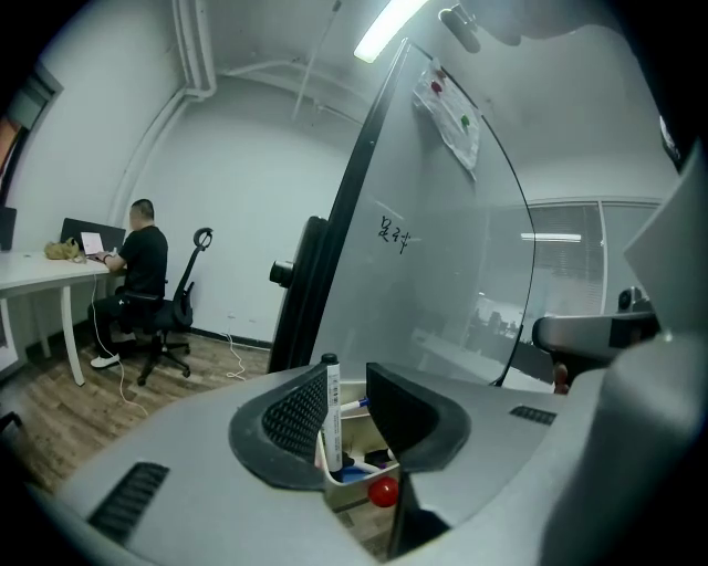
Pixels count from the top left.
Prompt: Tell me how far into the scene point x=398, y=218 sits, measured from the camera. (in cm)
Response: 18.8

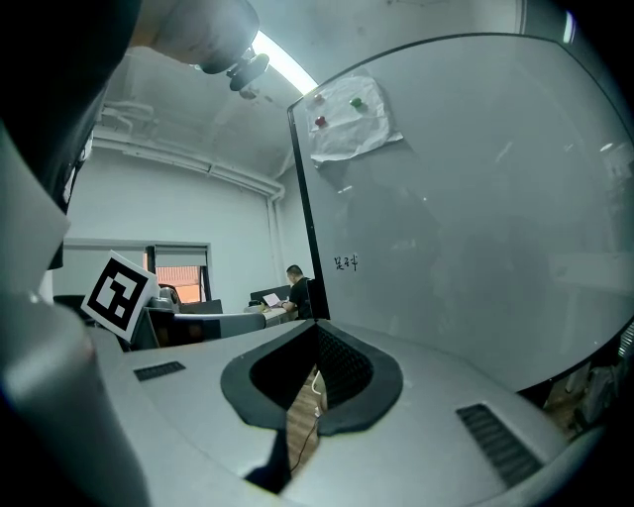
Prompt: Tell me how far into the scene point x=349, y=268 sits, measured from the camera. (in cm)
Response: 28.2

